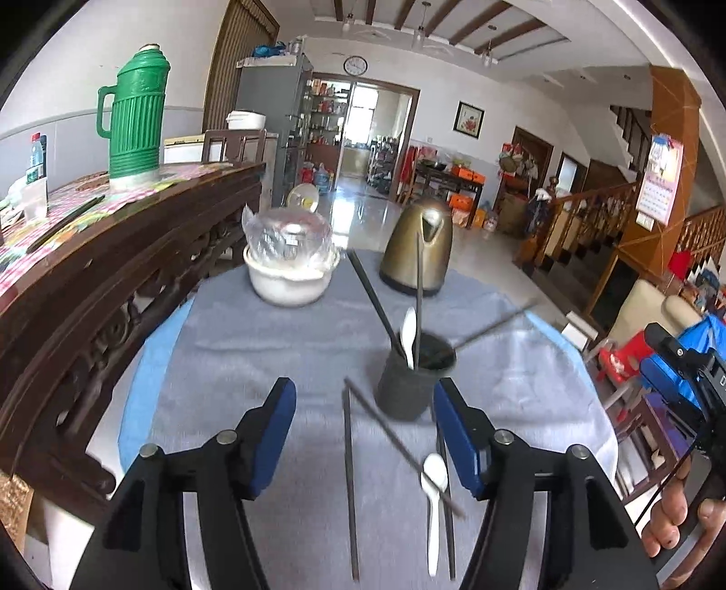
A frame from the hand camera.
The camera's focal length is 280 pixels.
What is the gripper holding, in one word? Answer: Nothing
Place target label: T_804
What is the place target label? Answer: The place target label is T_804.
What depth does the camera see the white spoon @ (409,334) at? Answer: 32.1 cm
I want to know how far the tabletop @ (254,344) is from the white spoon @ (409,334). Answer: 22.9 cm
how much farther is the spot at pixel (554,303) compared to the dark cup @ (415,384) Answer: 198.0 cm
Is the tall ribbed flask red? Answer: No, it's green.
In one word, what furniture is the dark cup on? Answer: Table
